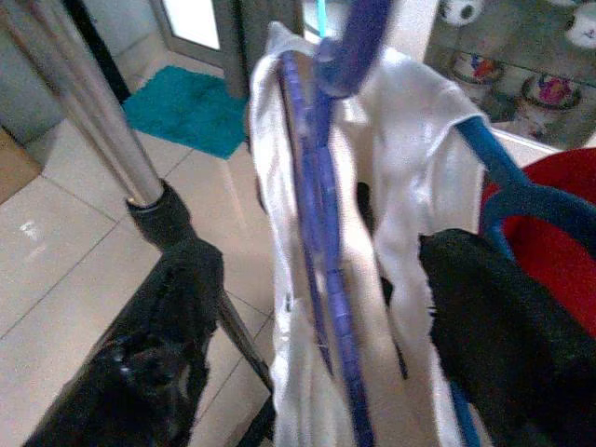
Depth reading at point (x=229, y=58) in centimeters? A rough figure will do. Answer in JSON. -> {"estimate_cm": 98}
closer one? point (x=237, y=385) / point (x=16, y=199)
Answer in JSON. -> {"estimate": "point (x=237, y=385)"}
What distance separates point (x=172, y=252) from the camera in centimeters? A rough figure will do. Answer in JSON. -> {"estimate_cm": 9}
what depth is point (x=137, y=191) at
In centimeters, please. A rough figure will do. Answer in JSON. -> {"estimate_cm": 20}
